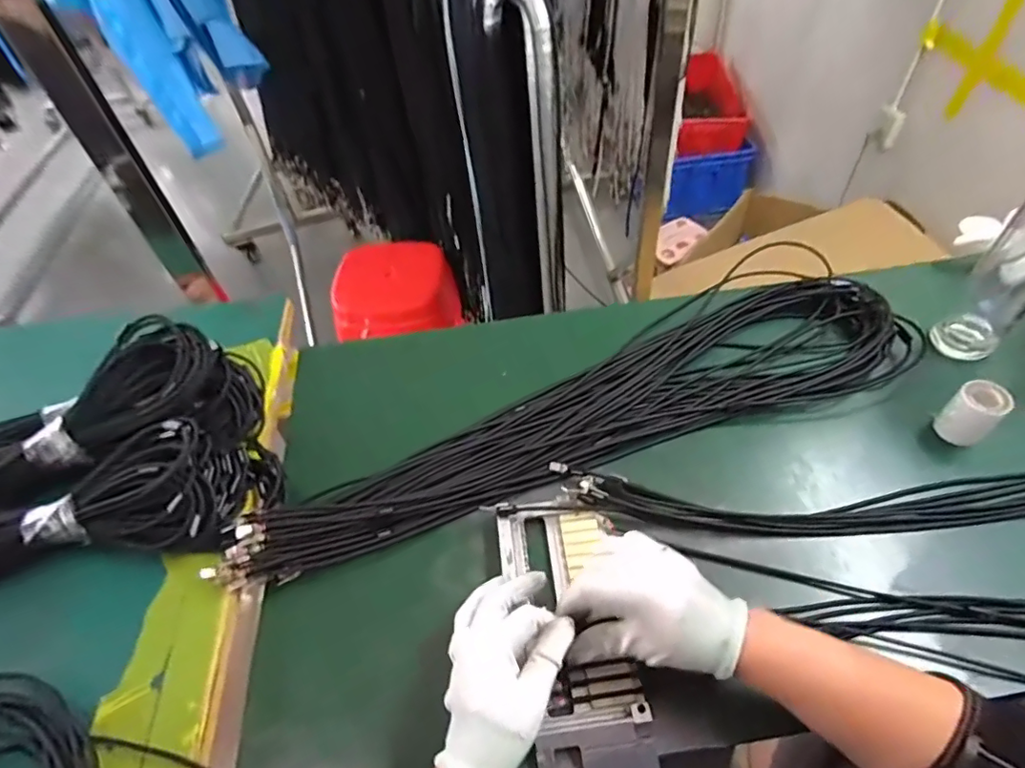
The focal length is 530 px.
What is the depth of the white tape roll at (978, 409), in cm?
53.9
